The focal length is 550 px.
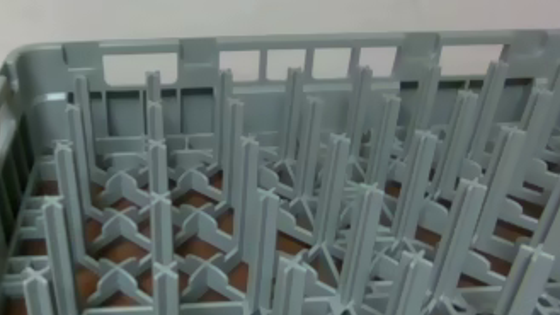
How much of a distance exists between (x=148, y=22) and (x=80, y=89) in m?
0.166

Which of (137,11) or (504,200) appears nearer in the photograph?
(504,200)

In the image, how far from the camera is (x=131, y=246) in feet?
1.180

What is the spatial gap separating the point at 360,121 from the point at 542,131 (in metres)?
0.140

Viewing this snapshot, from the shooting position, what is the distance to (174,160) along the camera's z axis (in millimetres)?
442

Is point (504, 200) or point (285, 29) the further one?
point (285, 29)

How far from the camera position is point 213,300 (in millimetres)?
327

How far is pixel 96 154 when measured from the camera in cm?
44.8

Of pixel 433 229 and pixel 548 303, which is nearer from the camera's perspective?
pixel 548 303

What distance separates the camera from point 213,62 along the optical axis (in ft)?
1.485

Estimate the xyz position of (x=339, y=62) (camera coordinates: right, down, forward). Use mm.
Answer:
(56, -95, 569)

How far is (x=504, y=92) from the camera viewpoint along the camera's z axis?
1.733 feet

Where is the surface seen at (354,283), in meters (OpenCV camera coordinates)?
(0.040, 0.070, 0.317)

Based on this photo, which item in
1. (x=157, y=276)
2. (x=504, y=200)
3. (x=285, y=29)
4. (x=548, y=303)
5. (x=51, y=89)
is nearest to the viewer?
(x=157, y=276)

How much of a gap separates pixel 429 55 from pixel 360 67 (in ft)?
0.198

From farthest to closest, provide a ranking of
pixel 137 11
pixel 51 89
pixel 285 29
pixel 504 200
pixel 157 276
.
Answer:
pixel 285 29, pixel 137 11, pixel 51 89, pixel 504 200, pixel 157 276

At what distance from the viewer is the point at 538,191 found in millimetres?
454

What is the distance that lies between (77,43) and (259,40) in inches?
5.77

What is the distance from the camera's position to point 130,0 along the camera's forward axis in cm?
55.3

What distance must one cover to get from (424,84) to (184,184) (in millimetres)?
229

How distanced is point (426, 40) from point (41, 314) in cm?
38.7

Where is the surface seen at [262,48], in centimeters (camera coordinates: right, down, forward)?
(-1.6, -8.9, 45.9)

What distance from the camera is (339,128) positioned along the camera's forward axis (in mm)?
503
